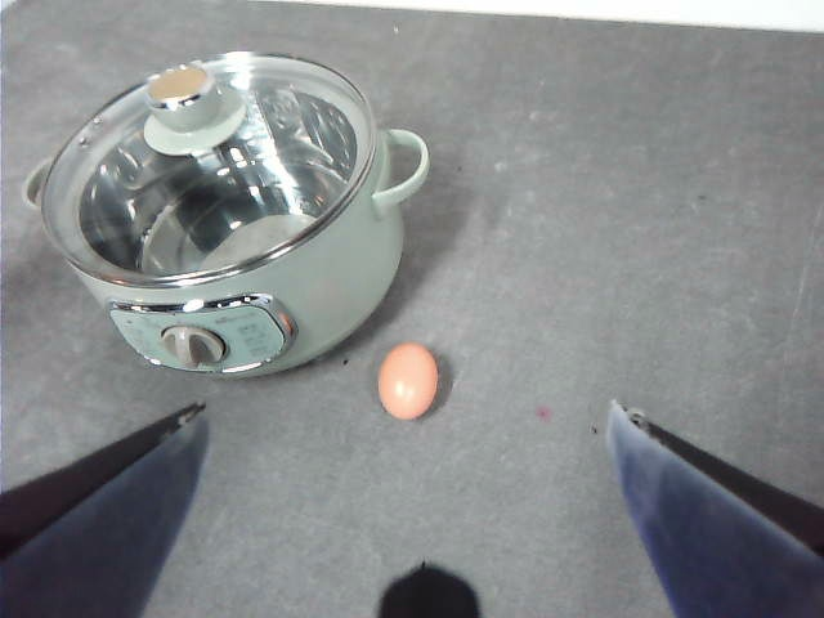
Prompt: Along the gripper's axis, how far is the egg at pixel column 407, row 379 ahead of the jaws? Use centimetres.
Response: 24.7

Prompt: which one closer to gripper, the pot at pixel column 222, row 205 or the knob at pixel column 196, row 346?
Response: knob

Prompt: Relative to my gripper, is the lid at pixel column 215, row 166 on the left or the right?
Response: left

Prompt: What's the approach distance from the fingertips to the lid at pixel column 215, row 166? Use centimetres.
Response: 39.1

Prompt: Sideways adjustment for the egg at pixel column 407, row 379? Use centimetres.
Response: left: 1.0

